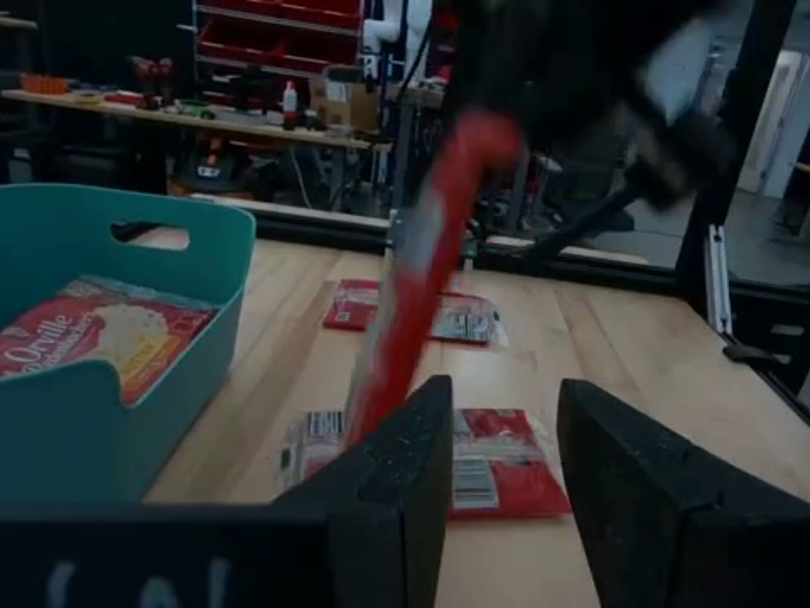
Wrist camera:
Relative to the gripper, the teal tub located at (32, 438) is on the left.
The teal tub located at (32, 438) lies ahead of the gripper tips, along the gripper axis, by 0.09 m.
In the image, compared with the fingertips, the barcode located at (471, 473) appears lower.
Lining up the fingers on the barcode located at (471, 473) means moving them 0.01 m left and 0.16 m down.
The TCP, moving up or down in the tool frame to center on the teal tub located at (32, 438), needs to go 0.07 m down.
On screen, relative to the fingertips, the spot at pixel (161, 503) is lower.
